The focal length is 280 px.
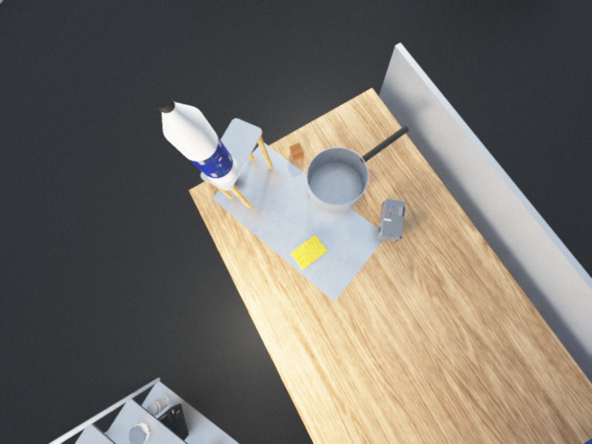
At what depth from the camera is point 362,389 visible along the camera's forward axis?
0.86 m

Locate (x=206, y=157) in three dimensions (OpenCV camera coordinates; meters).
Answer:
(-0.202, -0.147, 0.631)

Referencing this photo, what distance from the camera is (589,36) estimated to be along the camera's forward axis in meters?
1.82

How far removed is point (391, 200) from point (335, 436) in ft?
2.45

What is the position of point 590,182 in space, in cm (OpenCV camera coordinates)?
(172.0, -23.2, 162.8)

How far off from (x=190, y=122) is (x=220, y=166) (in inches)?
6.57

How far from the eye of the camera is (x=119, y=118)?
1.98m

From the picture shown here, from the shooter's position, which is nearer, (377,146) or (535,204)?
(377,146)

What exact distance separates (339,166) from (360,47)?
140.0 cm

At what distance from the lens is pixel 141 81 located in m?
2.03

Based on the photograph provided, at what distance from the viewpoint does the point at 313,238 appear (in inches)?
37.19

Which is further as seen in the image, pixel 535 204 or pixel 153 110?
pixel 153 110

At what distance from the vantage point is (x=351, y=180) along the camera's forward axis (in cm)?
100.2

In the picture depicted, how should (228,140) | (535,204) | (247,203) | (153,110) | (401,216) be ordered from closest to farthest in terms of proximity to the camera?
(228,140), (401,216), (247,203), (535,204), (153,110)

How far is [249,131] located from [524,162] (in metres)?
1.75

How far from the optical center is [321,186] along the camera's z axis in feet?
3.30

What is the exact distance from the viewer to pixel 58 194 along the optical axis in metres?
1.90

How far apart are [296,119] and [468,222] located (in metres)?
1.29

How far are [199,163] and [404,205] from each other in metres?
0.63

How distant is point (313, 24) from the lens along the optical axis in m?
2.01

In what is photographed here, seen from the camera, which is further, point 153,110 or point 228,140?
point 153,110

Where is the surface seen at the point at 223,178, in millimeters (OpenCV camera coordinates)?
(-196, -118, 757)

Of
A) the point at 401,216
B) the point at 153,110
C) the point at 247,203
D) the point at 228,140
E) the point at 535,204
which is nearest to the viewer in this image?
the point at 228,140
